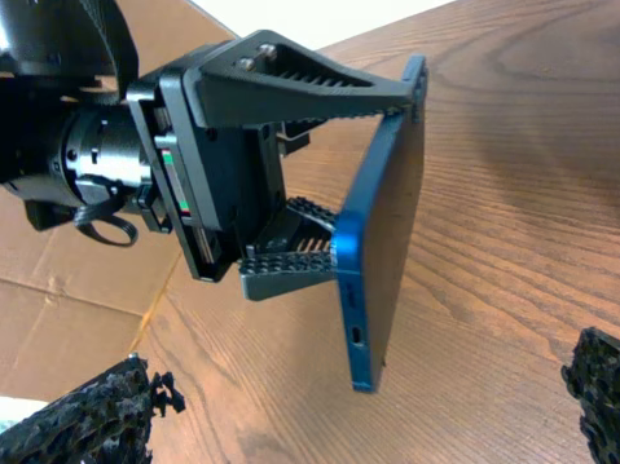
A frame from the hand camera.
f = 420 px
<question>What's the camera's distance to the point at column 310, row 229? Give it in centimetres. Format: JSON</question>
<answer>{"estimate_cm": 23.3}</answer>
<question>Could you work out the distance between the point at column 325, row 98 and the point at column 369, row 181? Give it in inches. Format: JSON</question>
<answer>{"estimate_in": 1.9}</answer>
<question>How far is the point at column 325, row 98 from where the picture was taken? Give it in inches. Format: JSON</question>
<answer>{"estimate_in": 5.9}</answer>
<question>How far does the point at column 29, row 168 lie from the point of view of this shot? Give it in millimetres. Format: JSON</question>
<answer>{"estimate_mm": 211}</answer>
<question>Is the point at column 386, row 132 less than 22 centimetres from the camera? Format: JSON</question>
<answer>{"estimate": true}</answer>
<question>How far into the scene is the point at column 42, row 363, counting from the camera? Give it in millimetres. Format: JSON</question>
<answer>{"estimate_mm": 823}</answer>
